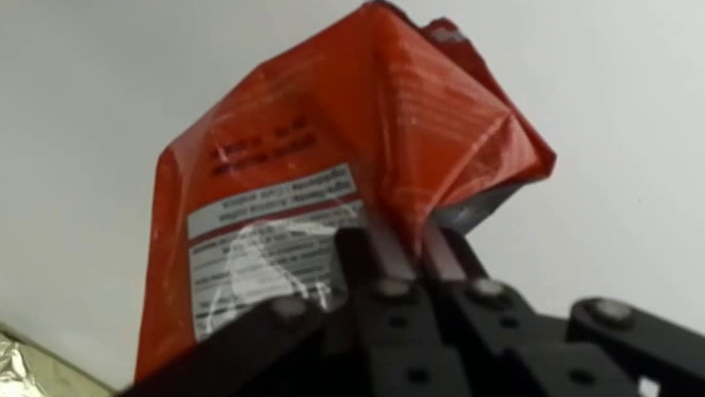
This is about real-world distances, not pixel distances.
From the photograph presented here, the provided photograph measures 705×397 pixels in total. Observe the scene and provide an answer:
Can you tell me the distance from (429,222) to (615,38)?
15.3 centimetres

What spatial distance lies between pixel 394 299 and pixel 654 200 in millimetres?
225

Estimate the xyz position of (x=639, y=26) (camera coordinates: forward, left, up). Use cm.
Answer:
(27.0, -10.0, 6.1)

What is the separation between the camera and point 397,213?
0.15 metres

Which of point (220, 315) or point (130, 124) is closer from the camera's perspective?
point (220, 315)

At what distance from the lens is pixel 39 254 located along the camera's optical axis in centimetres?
37.6

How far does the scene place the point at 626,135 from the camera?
300 mm

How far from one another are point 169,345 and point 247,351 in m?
0.06

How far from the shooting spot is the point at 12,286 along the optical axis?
0.40m

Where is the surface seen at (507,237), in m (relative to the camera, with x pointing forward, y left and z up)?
(0.341, -0.069, -0.018)

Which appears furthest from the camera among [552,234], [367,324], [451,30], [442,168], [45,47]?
[552,234]

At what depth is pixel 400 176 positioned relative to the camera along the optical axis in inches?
6.13

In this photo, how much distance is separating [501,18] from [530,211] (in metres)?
0.10

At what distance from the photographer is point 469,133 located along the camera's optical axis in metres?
0.16

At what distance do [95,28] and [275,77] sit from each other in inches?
5.41

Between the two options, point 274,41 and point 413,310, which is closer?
point 413,310

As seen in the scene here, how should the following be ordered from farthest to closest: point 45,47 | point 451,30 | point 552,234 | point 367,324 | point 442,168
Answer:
1. point 552,234
2. point 45,47
3. point 451,30
4. point 442,168
5. point 367,324

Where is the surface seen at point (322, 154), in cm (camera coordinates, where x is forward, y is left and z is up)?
(17.0, 0.7, 1.0)

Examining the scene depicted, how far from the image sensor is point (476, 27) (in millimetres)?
274

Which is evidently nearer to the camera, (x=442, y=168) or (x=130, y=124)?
(x=442, y=168)

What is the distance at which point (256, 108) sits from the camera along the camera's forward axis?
7.14 inches

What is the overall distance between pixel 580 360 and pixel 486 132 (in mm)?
67

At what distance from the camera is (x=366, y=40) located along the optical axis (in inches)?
6.84
